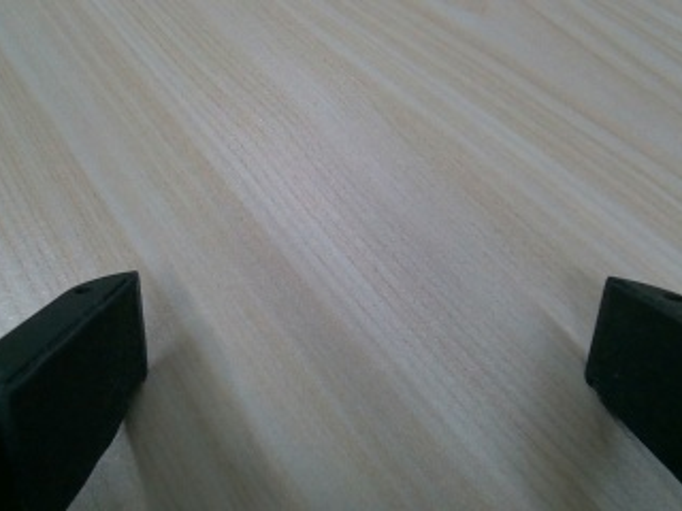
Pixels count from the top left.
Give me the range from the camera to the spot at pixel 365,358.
0.099 m
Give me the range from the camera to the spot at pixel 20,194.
0.114 m
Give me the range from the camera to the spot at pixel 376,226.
0.113 m
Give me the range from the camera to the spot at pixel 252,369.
0.097 m
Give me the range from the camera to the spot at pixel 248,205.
0.115 m
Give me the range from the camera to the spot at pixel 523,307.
0.105 m
